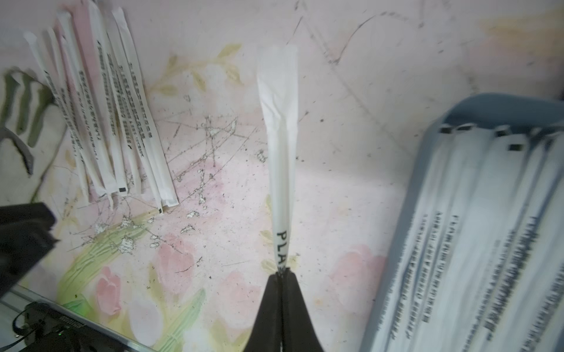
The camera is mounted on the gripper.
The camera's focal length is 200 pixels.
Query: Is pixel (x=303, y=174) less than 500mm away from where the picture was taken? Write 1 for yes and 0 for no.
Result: 1
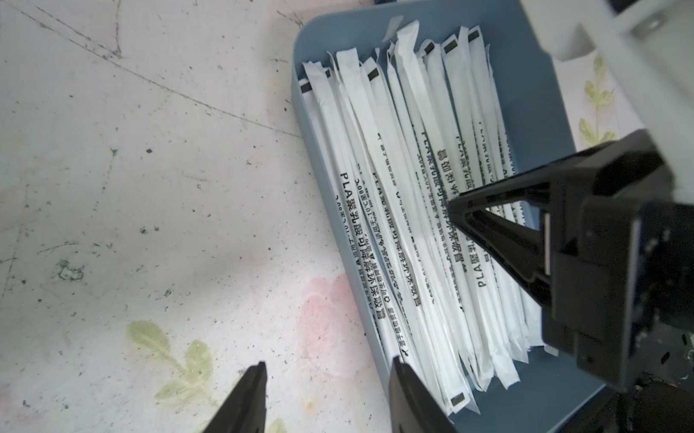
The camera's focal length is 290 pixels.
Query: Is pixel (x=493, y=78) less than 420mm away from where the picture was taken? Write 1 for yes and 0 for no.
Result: 1
